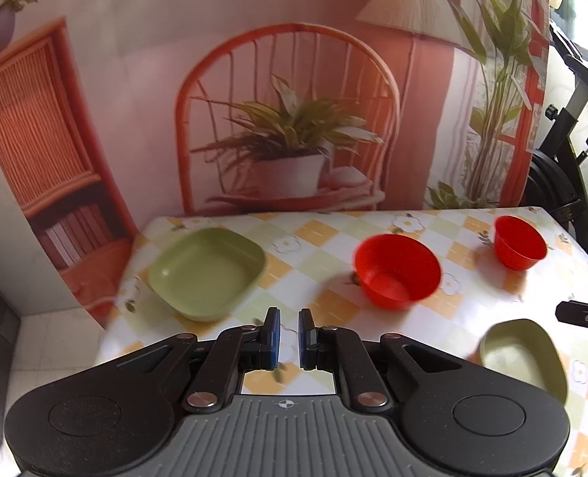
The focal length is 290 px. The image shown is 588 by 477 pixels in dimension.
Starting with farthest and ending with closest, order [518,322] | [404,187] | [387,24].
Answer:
1. [404,187]
2. [387,24]
3. [518,322]

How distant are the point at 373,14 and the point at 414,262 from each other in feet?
1.315

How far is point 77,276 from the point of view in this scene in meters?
0.502

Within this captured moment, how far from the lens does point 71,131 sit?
1.131ft

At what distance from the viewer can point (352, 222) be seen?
49.6 cm

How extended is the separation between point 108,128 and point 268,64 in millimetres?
274

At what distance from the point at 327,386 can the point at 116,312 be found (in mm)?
300

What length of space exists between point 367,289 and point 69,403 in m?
0.318

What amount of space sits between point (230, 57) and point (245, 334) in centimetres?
40.6

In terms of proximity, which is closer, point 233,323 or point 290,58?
point 233,323

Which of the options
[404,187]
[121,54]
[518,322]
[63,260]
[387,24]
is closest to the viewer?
[518,322]

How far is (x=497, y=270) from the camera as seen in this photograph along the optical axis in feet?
1.302

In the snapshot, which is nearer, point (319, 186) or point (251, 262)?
point (251, 262)

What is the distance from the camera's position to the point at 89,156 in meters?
0.391

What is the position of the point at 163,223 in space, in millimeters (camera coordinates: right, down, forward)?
(-244, -28, 502)

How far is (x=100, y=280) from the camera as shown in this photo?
21.25 inches

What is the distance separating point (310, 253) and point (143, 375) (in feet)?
1.237

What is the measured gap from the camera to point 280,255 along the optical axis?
0.432 meters

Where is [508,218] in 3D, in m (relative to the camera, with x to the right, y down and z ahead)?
(0.396, -0.040, 0.424)

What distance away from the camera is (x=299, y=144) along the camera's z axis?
515mm

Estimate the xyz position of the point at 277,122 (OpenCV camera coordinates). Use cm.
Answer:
(-2.7, -20.1, 47.0)

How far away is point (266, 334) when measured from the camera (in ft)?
0.348

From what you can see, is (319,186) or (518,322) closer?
(518,322)
